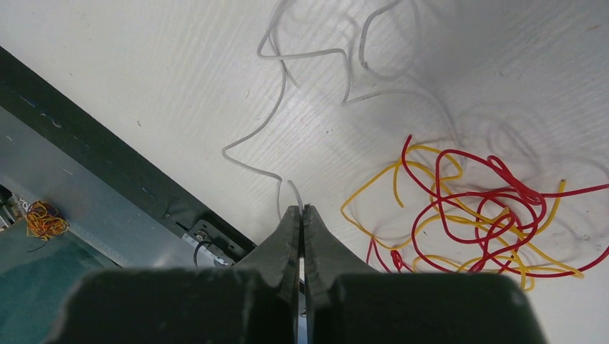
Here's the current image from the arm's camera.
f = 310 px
> What's the z-distance of the spot at pixel (142, 48) from the camera (mm)? A rough figure will do.
Approximately 212 mm.
> Please compute the straight-line distance between the spot at pixel (142, 48) and the spot at pixel (393, 110). In mm, please. A rough figure will do.
Approximately 174 mm.
> Estimate the distance between the camera and the spot at pixel (205, 141). In mm, please. A rough figure will do.
Approximately 254 mm.
> Find the distance between the spot at pixel (393, 110) and the camera. In mm, please. A rough figure will do.
Approximately 166 mm.
> Has the spot at pixel (154, 54) got more than 120 mm of space between it and the camera? Reply YES or NO.
YES.
> Which is nearest the camera out of the spot at pixel (580, 31) and the spot at pixel (1, 201)?
The spot at pixel (580, 31).
> how far away is the spot at pixel (205, 141) from the spot at pixel (1, 201)
In mm, please. A rough figure will do.
Approximately 886 mm.
> how far away is the spot at pixel (454, 46) from the camera in this shot
In mm, please. A rough figure will do.
Approximately 134 mm.
